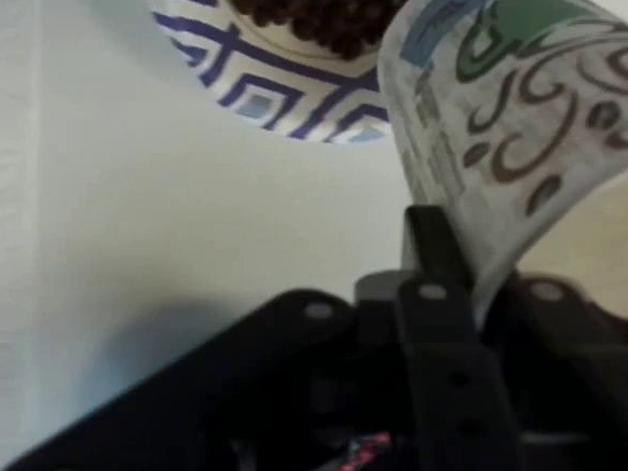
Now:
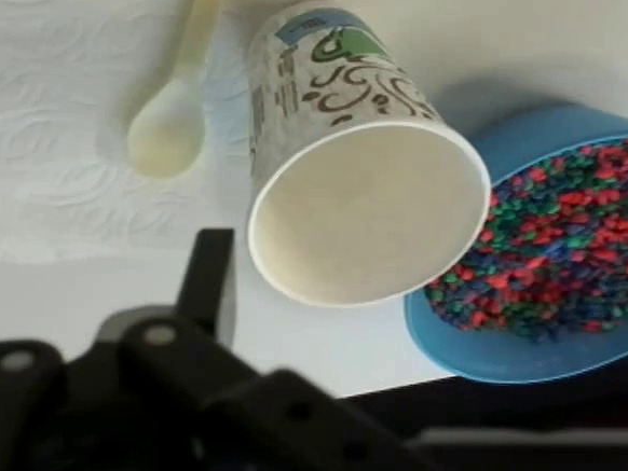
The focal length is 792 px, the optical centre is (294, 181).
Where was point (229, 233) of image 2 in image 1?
on the gripper
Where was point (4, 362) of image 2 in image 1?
on the gripper
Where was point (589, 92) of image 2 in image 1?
hidden
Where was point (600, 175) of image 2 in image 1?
hidden
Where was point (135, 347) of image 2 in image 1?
on the gripper
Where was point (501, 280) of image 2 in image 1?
out of view
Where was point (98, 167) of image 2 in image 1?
out of view
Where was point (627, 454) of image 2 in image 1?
on the gripper
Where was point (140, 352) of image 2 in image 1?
on the gripper
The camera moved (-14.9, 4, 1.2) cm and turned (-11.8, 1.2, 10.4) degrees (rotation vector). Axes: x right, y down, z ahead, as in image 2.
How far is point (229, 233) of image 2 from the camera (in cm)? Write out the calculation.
Match in image 1: it moves with the camera, so can't triangulate
Depth by eye ≈ 15.2 cm
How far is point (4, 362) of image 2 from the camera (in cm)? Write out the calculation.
Match in image 1: it moves with the camera, so can't triangulate
Depth by eye ≈ 10.6 cm
